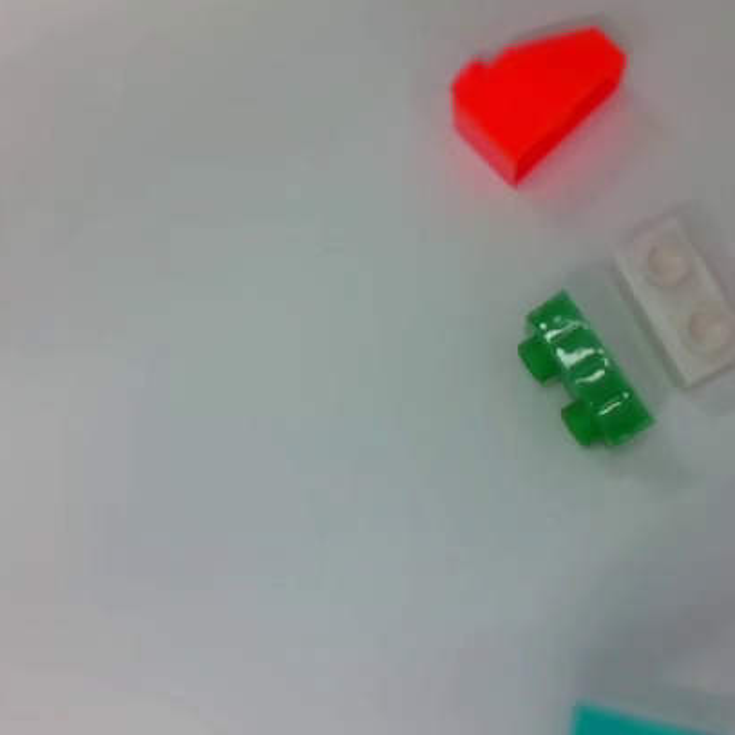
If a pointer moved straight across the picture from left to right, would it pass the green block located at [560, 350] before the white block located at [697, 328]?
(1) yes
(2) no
1
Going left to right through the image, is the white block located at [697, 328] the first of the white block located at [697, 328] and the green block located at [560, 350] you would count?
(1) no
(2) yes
1
